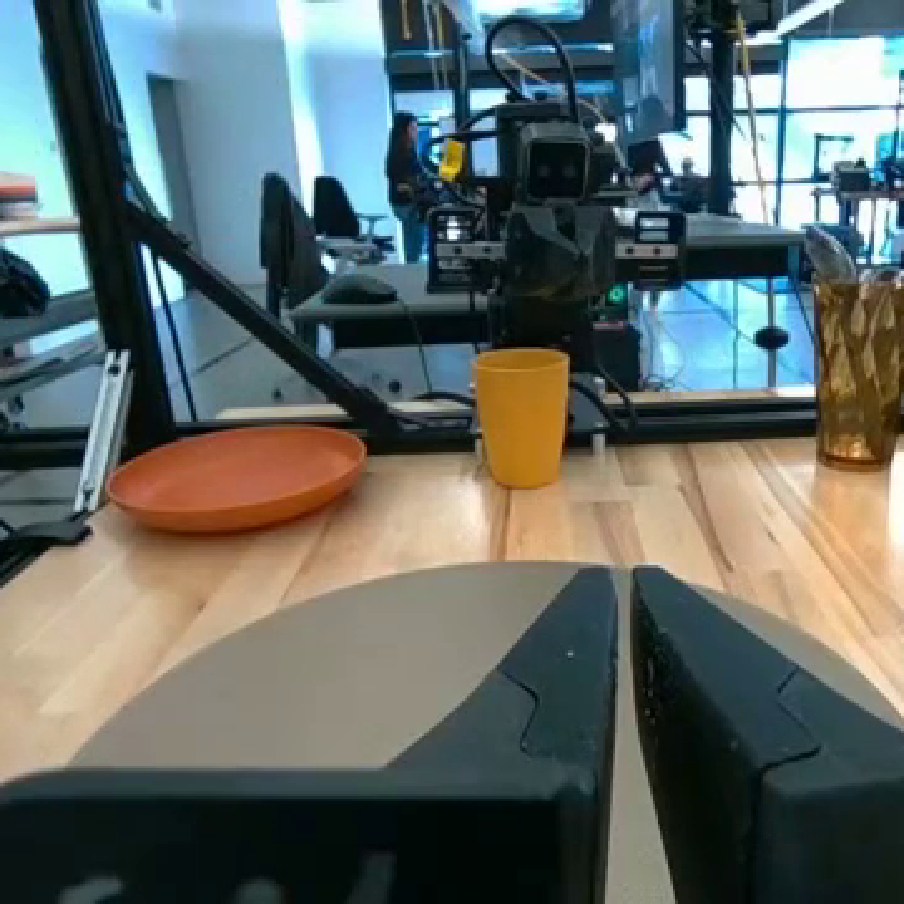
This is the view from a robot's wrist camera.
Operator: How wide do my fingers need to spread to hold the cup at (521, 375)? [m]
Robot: The estimated width of the cup at (521, 375) is 0.068 metres.
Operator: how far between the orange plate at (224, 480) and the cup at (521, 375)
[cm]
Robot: distance from the orange plate at (224, 480) to the cup at (521, 375) is roughly 27.2 centimetres
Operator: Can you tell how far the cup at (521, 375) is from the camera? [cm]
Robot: From the lens, the cup at (521, 375) is about 63.2 centimetres away.
